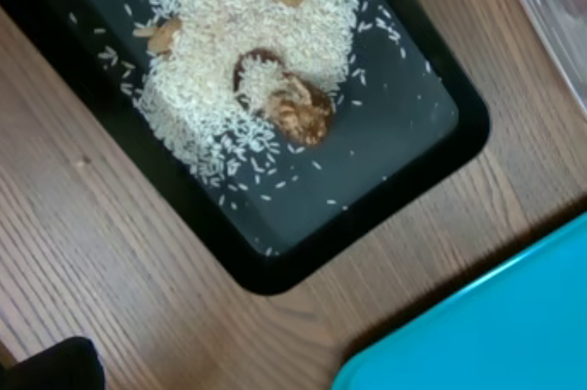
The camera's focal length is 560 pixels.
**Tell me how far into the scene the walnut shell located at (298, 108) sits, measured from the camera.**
33.8 cm.

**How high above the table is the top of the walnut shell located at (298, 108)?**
2.0 cm.

